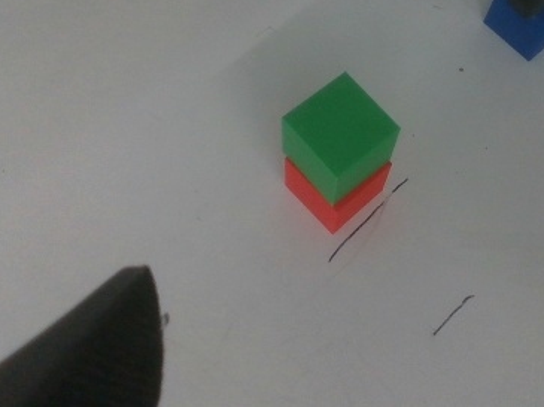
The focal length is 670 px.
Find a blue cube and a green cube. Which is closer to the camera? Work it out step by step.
Blue cube: pixel (528, 33), depth ≈ 53.5 cm
Green cube: pixel (339, 130), depth ≈ 37.7 cm
Compare the depths: 37.7 < 53.5
Answer: green cube
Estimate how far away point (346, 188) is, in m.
0.401
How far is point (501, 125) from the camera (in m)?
0.530
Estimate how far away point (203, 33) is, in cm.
55.8
